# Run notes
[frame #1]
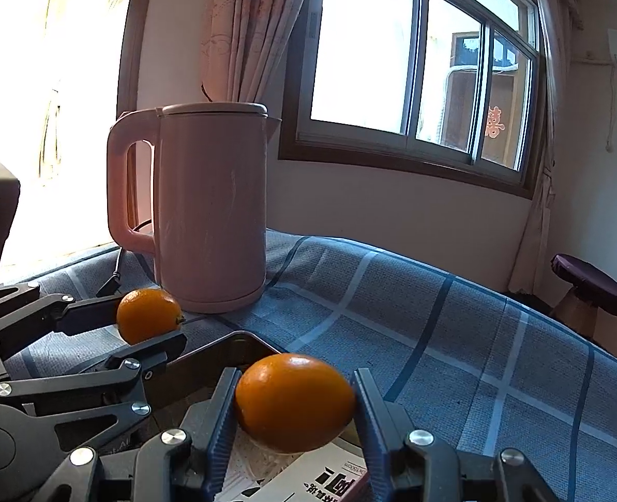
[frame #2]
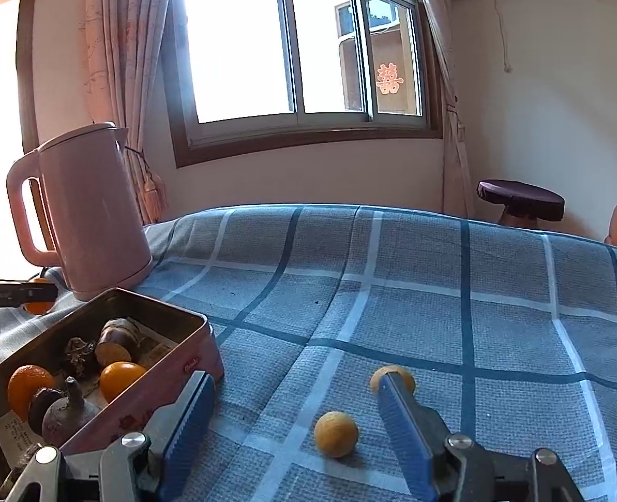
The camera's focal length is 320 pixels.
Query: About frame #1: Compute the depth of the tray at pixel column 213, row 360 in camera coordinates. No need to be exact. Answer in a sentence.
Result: The estimated depth of the tray at pixel column 213, row 360 from the camera is 233 millimeters.
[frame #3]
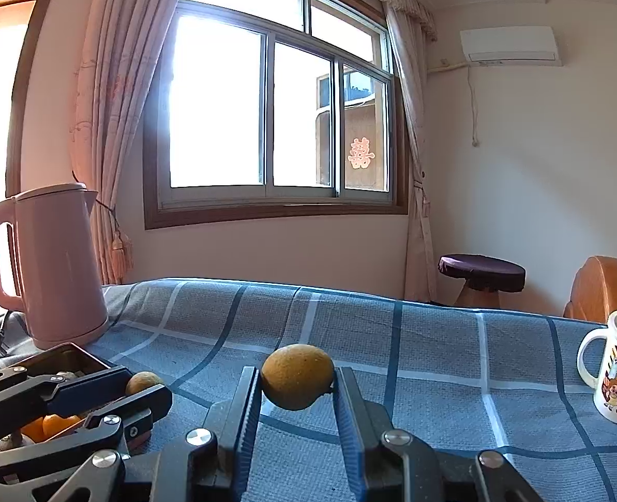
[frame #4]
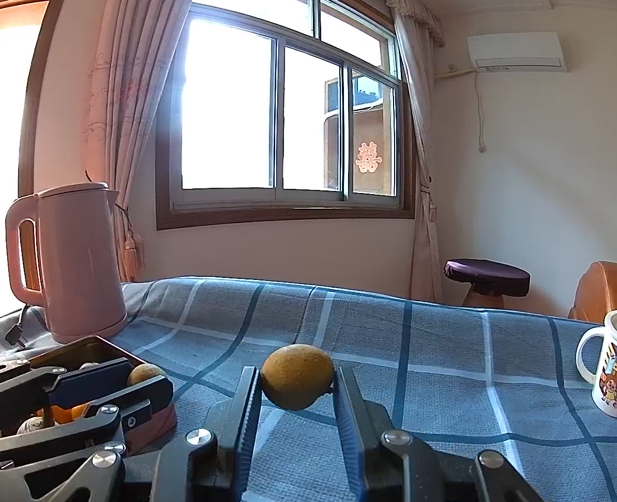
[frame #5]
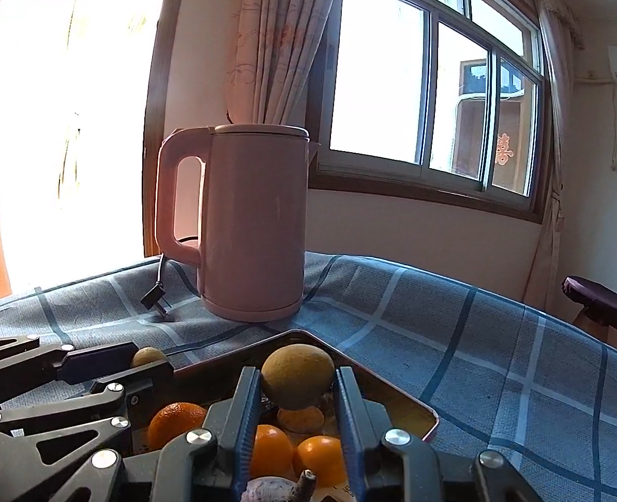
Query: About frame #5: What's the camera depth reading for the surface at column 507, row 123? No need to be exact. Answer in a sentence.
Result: Measured from the camera, the surface at column 507, row 123 is 1637 millimeters away.
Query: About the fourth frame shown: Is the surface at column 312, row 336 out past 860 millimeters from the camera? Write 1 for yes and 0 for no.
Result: 0
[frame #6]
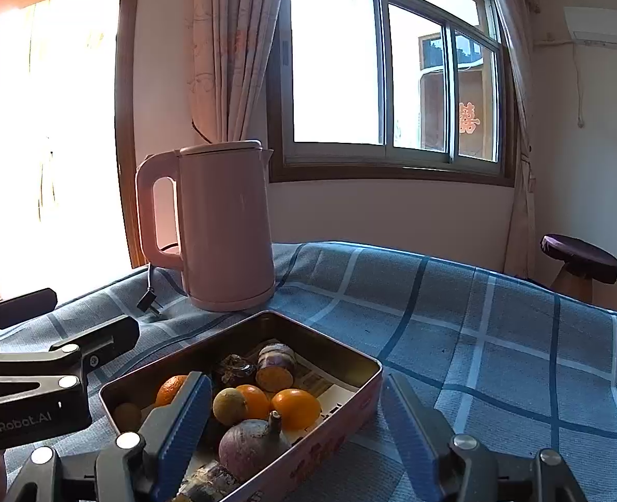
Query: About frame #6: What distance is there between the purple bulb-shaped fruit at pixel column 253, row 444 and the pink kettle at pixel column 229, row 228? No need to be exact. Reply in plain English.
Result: Straight-line distance, the purple bulb-shaped fruit at pixel column 253, row 444 to the pink kettle at pixel column 229, row 228: 290 millimeters.
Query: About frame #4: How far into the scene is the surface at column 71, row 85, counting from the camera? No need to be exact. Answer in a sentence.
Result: The distance from the camera to the surface at column 71, row 85 is 792 millimeters.
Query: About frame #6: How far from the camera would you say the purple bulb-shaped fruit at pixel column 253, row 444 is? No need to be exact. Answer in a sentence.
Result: The distance between the camera and the purple bulb-shaped fruit at pixel column 253, row 444 comes out to 168 millimeters.
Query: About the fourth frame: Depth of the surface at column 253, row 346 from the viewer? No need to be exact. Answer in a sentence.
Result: The surface at column 253, row 346 lies at roughly 375 millimeters from the camera.
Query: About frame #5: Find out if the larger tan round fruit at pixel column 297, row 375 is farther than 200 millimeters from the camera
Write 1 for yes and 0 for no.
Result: 0
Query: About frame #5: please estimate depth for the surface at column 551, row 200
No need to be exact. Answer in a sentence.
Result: The scene depth at the surface at column 551, row 200 is 1774 millimeters.
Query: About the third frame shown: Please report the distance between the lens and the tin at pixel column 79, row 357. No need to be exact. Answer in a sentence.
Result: The tin at pixel column 79, row 357 lies at roughly 260 millimeters from the camera.
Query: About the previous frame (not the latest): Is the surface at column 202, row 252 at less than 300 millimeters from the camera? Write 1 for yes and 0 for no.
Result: 0
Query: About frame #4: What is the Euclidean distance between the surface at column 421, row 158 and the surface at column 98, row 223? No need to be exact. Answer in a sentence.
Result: The surface at column 421, row 158 and the surface at column 98, row 223 sit about 2253 millimeters from each other.
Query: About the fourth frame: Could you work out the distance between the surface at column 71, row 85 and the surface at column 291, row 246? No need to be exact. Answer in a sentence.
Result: As the crow flies, the surface at column 71, row 85 to the surface at column 291, row 246 is 1251 millimeters.
